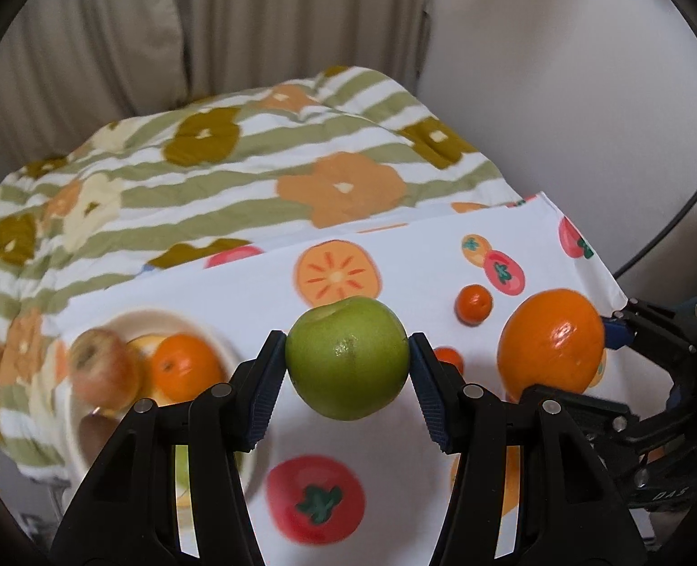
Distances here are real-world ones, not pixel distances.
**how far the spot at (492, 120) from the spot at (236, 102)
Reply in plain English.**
My estimate is 957 mm.

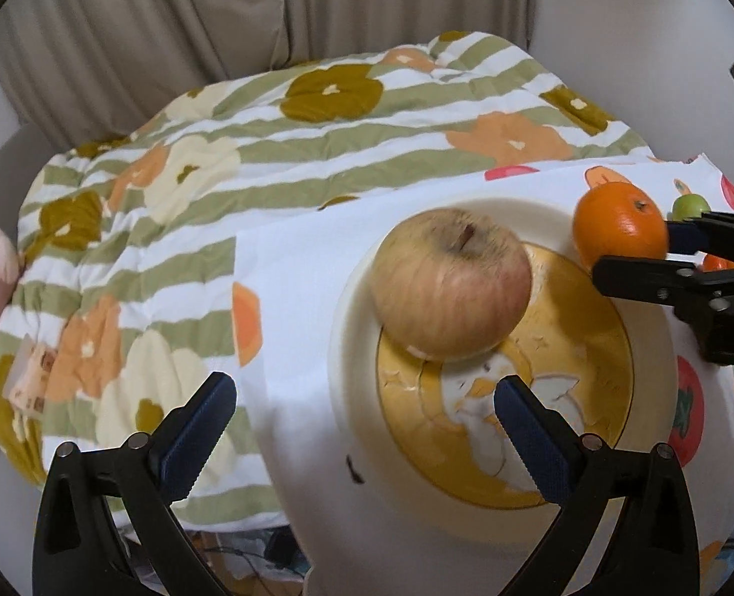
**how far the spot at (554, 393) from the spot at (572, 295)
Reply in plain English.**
My estimate is 66 mm.

